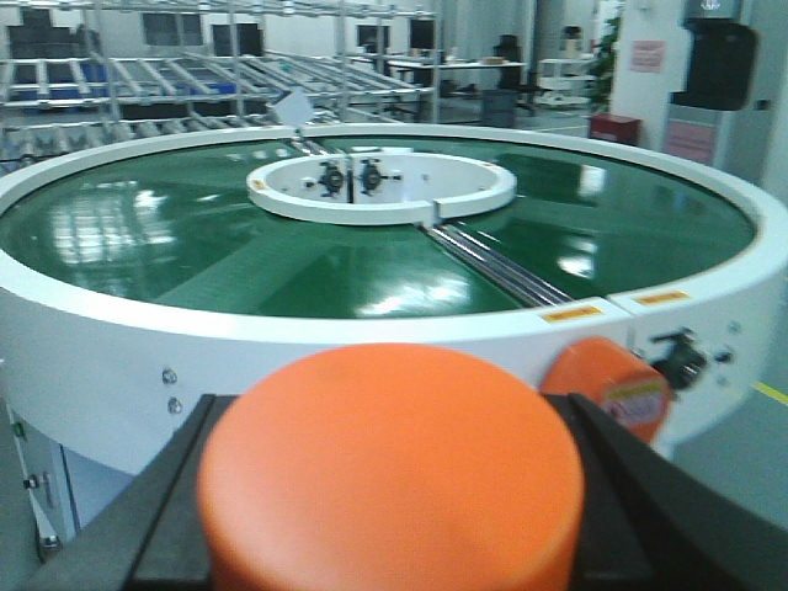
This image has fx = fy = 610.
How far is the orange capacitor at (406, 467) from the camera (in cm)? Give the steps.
Real size ≈ 5.3 cm
Endpoints: (200, 467), (581, 467)
Size in the image = 581 - 200 = 381 px
Distance from the camera = focal length × real size / size in the image = 610 × 5.3 / 381 = 8.5 cm
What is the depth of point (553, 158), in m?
1.85
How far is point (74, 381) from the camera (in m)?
0.78
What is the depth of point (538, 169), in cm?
170.4
